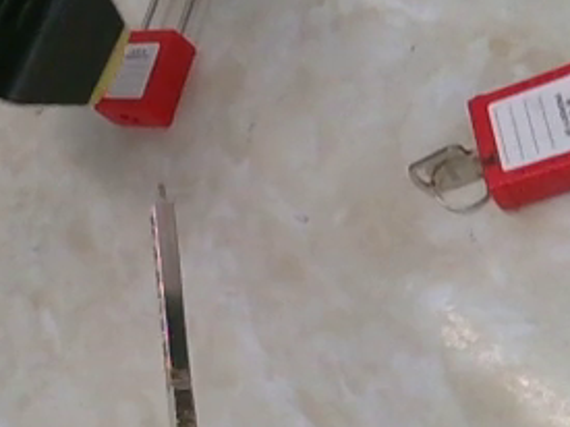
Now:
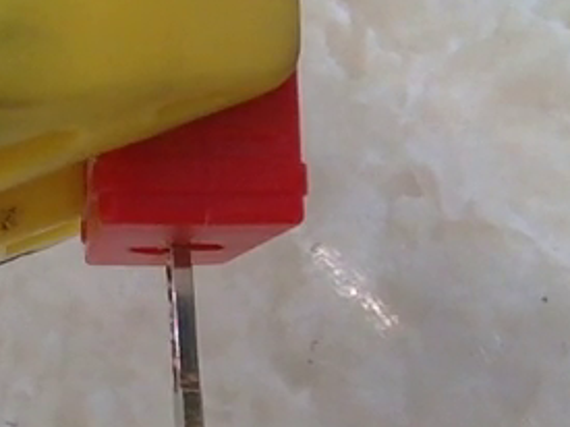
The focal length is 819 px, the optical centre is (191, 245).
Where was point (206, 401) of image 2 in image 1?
[175, 189]
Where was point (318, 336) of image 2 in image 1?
[254, 121]
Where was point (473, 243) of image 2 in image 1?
[361, 25]
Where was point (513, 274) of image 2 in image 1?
[390, 38]
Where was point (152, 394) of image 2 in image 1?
[136, 196]
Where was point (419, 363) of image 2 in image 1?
[326, 118]
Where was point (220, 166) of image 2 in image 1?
moved
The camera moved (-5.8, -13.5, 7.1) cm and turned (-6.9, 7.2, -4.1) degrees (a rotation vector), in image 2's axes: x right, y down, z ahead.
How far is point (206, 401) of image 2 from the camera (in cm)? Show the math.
In image 1: (175, 189)
Lens distortion: small
With the camera's turn undone = (175, 189) rotated by (6.9, -7.2, 4.1) degrees = (78, 83)
Disparity in y = 83 - 401 = -318 px
Pixels from centre = 83 - 245 = -162 px
Depth = (focal length × move down - pixels from centre × move ahead) / disparity = (819 × (-13.5) - (-162) × 7.1) / (-318) = (-11056.5 - (-1150.2)) / (-318) = -9906.3 / (-318) = 31.2 cm
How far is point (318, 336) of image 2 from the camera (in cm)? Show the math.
In image 1: (254, 121)
Lens distortion: small
With the camera's turn undone = (254, 121) rotated by (6.9, -7.2, 4.1) degrees = (164, 19)
Disparity in y = 19 - 336 = -317 px
Pixels from centre = 19 - 245 = -226 px
Depth = (focal length × move down - pixels from centre × move ahead) / disparity = (819 × (-13.5) - (-226) × 7.1) / (-317) = (-11056.5 - (-1604.6)) / (-317) = -9451.9 / (-317) = 29.8 cm
